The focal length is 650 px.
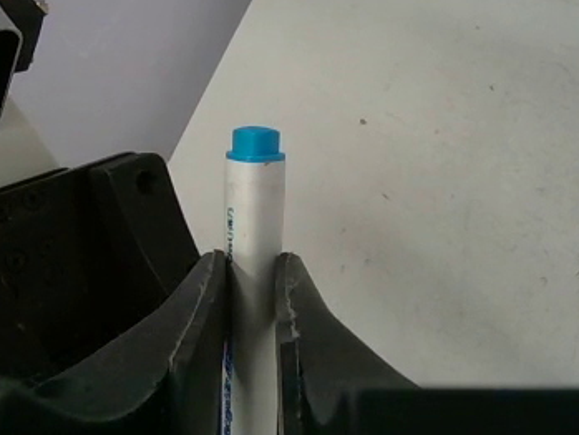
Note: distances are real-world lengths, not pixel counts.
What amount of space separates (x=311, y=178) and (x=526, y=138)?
0.18 m

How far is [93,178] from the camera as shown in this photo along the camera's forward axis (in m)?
0.19

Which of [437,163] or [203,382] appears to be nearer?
[203,382]

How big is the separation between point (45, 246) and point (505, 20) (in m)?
0.31

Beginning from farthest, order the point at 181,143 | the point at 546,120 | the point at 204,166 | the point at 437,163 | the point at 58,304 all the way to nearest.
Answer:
the point at 181,143 → the point at 204,166 → the point at 437,163 → the point at 546,120 → the point at 58,304

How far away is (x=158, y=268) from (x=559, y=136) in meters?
0.24

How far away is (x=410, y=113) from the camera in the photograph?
428mm

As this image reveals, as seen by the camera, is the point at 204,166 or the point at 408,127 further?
the point at 204,166

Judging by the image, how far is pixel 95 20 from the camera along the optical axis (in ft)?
2.08

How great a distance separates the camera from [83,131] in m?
0.68

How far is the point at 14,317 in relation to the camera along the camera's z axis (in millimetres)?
159

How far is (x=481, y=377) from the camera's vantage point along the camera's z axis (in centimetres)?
33.4

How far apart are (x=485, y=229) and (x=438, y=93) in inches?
4.04

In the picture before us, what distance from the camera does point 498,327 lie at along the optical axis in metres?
0.34

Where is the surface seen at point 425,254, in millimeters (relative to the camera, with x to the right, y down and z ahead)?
(80, 22, 385)

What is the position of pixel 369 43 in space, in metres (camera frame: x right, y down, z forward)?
(0.059, -0.130, 0.484)

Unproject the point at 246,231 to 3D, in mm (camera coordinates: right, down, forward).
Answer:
(-9, 3, 140)

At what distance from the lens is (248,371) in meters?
0.15

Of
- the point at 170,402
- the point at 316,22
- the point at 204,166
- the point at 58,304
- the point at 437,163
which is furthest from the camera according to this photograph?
the point at 204,166

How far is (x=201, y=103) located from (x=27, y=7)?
49.7 cm

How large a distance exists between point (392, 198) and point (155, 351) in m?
0.34

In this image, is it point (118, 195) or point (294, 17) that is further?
point (294, 17)

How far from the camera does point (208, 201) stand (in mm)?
602
